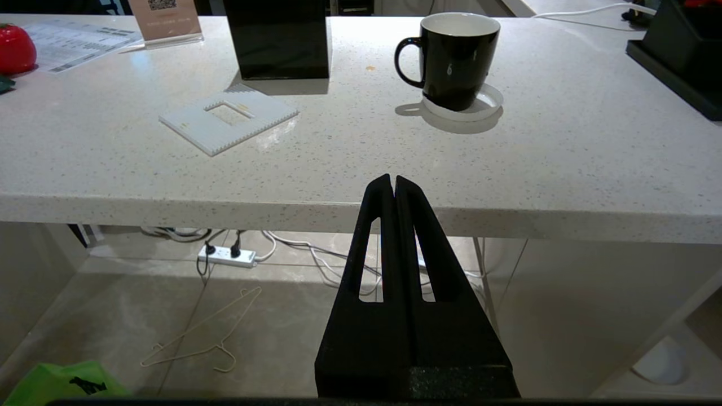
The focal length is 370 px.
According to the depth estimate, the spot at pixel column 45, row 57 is 24.8 inches from the camera.
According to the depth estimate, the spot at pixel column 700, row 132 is 16.9 inches from the camera.
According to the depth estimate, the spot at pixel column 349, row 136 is 17.1 inches from the camera.
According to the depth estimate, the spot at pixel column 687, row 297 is 16.3 inches from the camera.
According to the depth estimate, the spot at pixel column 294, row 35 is 20.2 inches from the camera.
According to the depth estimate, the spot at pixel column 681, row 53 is 19.6 inches from the camera.
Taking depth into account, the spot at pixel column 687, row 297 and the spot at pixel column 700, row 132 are 7.7 inches apart.
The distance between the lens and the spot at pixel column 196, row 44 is 26.3 inches.
